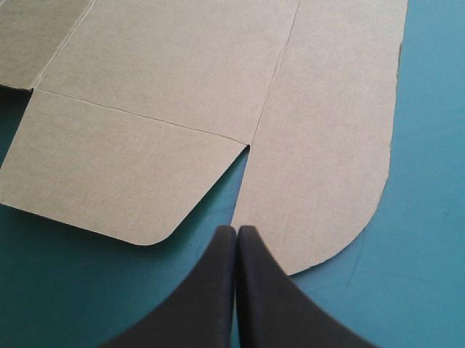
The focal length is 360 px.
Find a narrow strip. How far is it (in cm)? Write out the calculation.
Position in the image: (327, 145)
Endpoints: (261, 115), (390, 148)
Size in pixels = sqrt((390 - 261)^2 + (148 - 115)^2) = 133 px
Actual size: about 9.1 cm
Depth = focal length * actual size / size in pixels = 360 * 9.1 / 133 = 24.6 cm
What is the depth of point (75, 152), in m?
0.24
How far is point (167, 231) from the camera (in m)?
0.21
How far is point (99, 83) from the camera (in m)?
0.27
